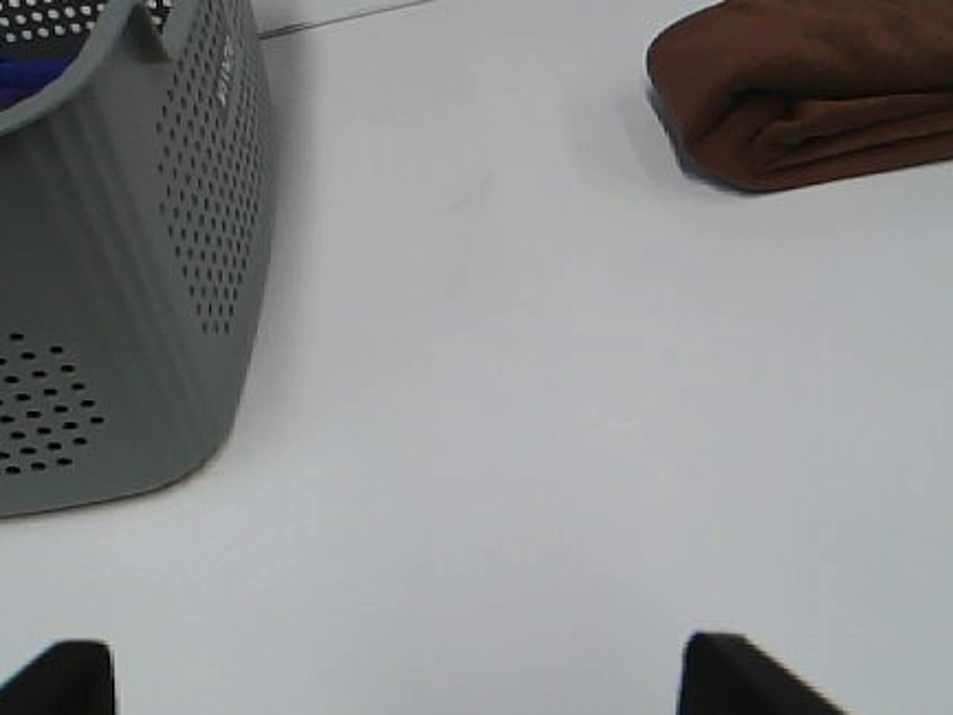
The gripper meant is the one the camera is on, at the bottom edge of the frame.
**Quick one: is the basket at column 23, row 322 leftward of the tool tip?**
yes

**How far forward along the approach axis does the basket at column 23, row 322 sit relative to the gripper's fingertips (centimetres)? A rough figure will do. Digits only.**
27

